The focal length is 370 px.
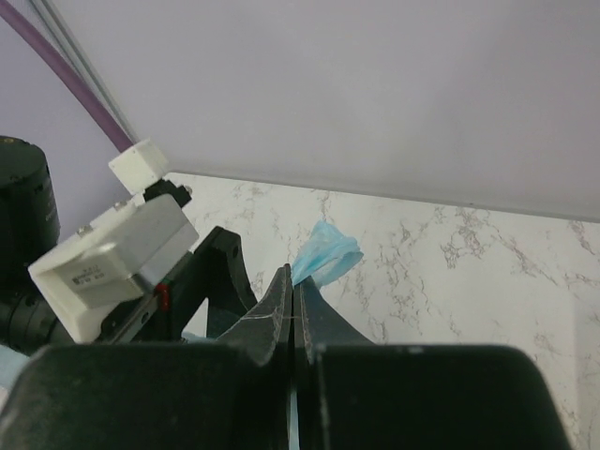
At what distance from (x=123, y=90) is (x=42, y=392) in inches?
35.82

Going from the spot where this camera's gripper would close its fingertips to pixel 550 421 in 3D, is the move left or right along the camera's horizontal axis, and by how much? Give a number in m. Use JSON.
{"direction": "right", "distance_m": 0.022}

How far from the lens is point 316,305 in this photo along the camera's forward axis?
0.338 feet

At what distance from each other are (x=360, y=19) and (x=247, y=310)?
0.450m

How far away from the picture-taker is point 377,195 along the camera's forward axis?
0.716 metres

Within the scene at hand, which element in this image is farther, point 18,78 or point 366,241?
point 18,78

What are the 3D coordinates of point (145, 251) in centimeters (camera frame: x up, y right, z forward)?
(-1.0, -5.8, 13.9)

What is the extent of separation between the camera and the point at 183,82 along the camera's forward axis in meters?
0.716

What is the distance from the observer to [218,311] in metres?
0.250

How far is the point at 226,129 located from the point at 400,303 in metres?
0.492

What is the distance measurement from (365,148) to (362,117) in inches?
2.50

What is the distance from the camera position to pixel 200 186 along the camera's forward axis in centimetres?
86.7

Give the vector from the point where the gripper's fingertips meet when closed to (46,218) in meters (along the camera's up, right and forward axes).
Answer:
(0.024, -0.133, 0.045)

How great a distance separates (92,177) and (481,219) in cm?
84.0

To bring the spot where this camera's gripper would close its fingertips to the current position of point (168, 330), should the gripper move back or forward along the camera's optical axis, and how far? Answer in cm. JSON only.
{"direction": "forward", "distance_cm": 6.1}

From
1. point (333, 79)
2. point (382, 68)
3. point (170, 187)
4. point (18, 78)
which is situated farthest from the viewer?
point (18, 78)

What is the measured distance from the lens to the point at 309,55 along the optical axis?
1.884 feet

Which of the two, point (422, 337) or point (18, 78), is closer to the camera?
point (422, 337)

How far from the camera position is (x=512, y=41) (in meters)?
0.455

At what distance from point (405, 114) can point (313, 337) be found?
0.572m

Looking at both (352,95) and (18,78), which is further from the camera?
(18,78)

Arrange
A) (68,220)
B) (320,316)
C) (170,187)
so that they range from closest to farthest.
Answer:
1. (320,316)
2. (170,187)
3. (68,220)

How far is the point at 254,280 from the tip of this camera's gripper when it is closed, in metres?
0.506

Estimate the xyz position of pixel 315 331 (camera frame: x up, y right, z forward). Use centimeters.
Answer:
(-2.4, 0.4, 8.4)

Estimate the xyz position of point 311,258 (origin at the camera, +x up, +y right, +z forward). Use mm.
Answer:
(-12, 5, 142)

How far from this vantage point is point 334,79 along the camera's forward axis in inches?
23.14

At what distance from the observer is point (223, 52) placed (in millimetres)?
633
